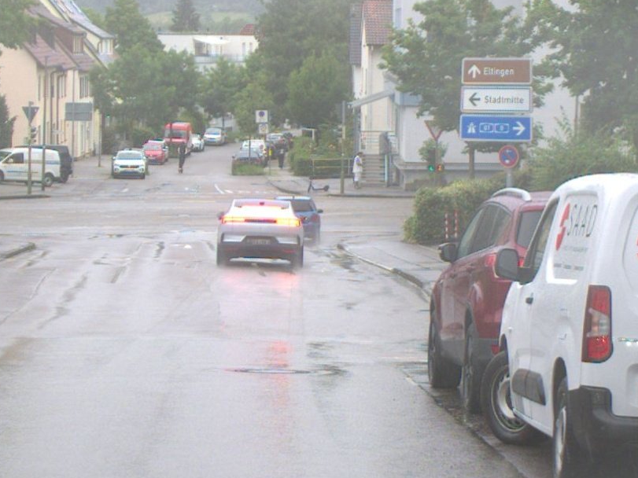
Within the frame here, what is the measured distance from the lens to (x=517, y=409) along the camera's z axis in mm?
17839

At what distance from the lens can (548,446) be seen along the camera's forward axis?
1448 centimetres

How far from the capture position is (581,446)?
1517 cm

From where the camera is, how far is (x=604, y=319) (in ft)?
47.8

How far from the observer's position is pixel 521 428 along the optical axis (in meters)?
17.8

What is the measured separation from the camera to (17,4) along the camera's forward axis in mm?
76776

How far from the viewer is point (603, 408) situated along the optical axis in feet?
47.4

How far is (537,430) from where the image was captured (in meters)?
17.8

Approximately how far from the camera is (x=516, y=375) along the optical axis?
58.4 ft
